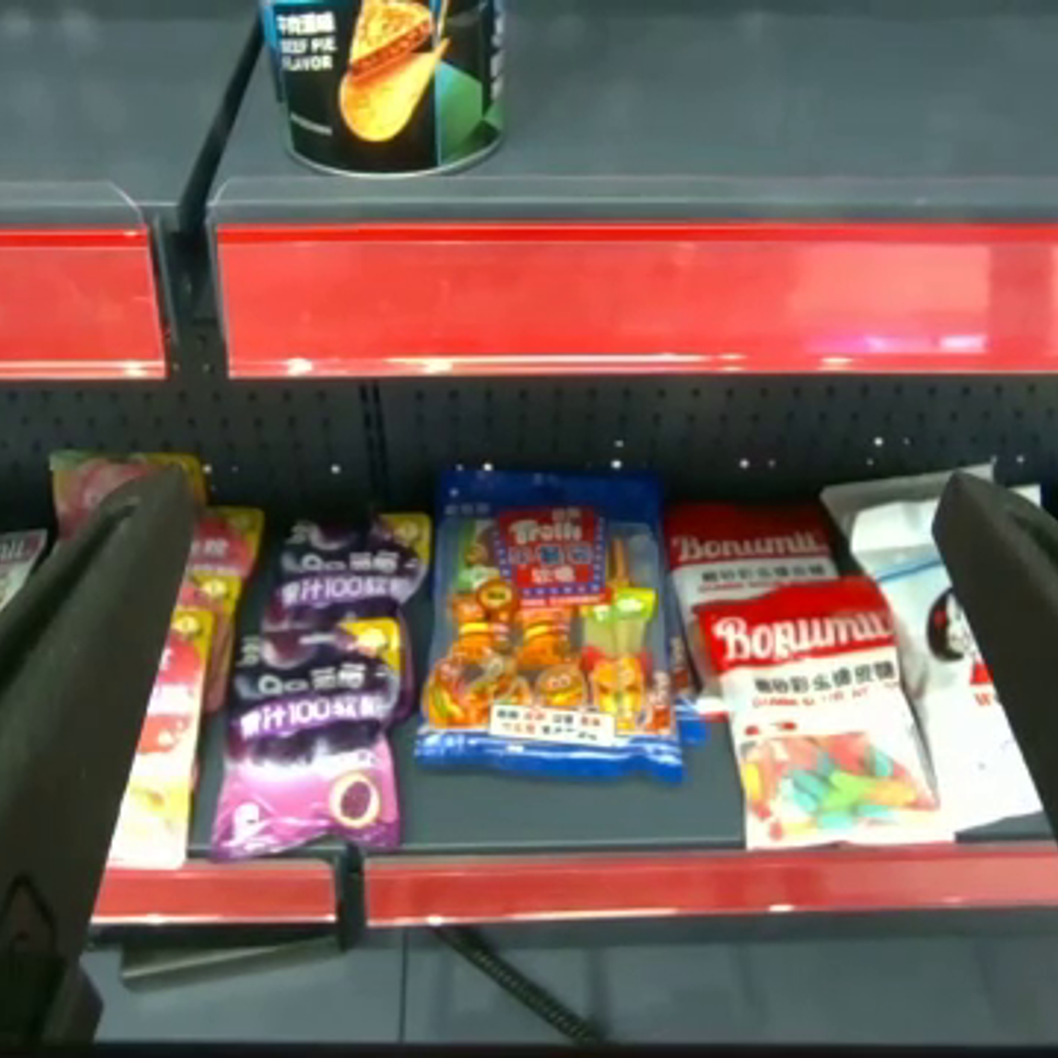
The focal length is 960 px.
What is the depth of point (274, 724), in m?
0.586
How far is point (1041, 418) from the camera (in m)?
0.717
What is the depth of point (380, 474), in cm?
70.9
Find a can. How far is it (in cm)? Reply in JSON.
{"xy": [386, 63], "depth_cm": 24.3}
